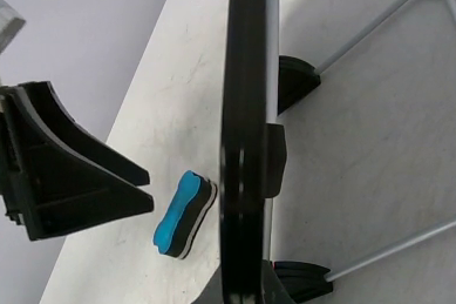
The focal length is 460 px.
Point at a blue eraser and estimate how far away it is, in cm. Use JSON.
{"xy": [175, 232], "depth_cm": 37.8}
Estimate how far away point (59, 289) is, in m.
0.69
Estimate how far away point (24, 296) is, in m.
0.78
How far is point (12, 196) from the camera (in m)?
0.32
